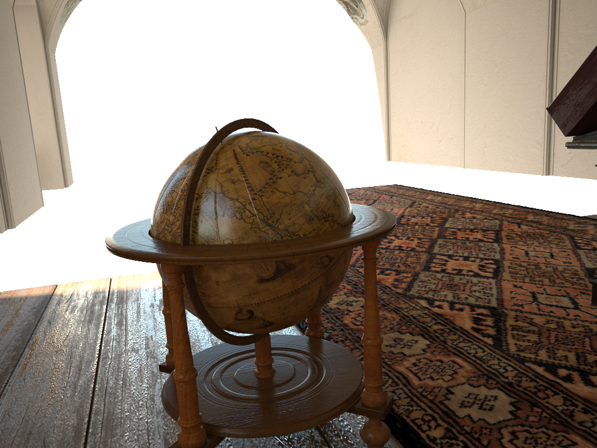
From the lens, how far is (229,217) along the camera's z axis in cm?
191

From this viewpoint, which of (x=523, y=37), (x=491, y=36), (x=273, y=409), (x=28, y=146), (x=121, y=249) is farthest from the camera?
(x=491, y=36)

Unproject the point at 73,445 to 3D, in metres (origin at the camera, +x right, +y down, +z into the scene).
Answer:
(-1.05, 0.98, 2.40)

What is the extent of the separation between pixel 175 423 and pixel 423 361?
4.63 ft

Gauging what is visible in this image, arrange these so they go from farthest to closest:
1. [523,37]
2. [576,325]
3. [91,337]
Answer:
[523,37] → [91,337] → [576,325]

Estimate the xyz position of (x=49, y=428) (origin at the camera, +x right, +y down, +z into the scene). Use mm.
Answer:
(-1237, 963, 2565)

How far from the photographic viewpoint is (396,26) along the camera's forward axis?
1775 centimetres

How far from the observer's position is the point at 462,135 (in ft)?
48.3

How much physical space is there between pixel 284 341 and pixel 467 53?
13.4 metres

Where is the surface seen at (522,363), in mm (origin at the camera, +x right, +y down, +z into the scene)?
(1258, 722, 2901)

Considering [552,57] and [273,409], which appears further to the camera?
[552,57]

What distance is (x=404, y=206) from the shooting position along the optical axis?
8.57 meters

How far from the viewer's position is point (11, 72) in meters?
10.1

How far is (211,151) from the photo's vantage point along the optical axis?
204 cm

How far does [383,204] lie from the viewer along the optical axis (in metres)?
8.89

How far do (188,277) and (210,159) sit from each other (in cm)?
47

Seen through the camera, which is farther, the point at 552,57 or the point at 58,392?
the point at 552,57

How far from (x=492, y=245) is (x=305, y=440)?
3955 millimetres

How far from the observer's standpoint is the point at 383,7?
1790cm

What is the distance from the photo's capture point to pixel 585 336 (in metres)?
3.19

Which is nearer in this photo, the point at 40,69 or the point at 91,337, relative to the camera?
the point at 91,337

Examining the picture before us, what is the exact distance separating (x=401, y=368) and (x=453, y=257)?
2.55m

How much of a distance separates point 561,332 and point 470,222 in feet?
12.4
